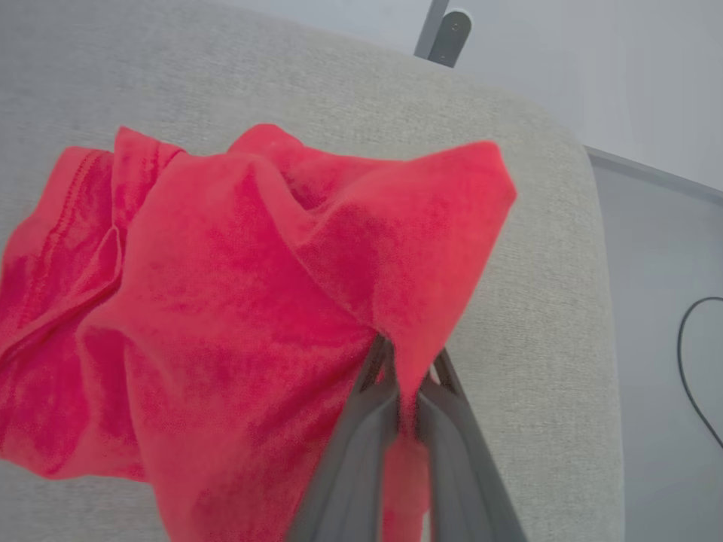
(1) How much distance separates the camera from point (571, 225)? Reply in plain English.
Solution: Looks like 31.0 cm.
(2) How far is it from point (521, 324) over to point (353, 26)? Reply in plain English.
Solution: Close to 45.9 cm.
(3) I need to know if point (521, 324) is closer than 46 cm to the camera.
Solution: Yes
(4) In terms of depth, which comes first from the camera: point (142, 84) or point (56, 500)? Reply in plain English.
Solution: Point (56, 500) sits closer.
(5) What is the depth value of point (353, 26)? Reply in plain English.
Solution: Its depth is about 50.0 cm.
